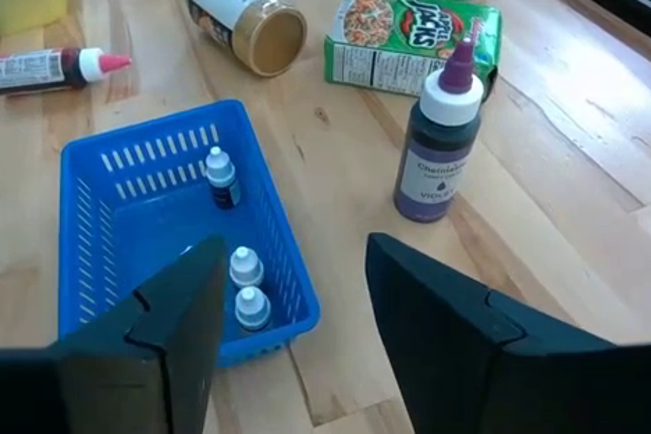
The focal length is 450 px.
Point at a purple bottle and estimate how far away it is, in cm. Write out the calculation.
Location: (443, 121)
Opposite edges: (410, 118), (473, 140)
Apparent size = sqrt((473 - 410)^2 + (140 - 118)^2) = 67 px
Real size ≈ 3.2 cm
Distance from the camera = focal length * real size / apparent size = 450 * 3.2 / 67 = 21.5 cm
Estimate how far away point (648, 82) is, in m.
0.332
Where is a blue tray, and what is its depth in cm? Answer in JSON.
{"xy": [141, 212], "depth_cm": 30.4}
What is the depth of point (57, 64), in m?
0.377
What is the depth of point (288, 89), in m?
0.371
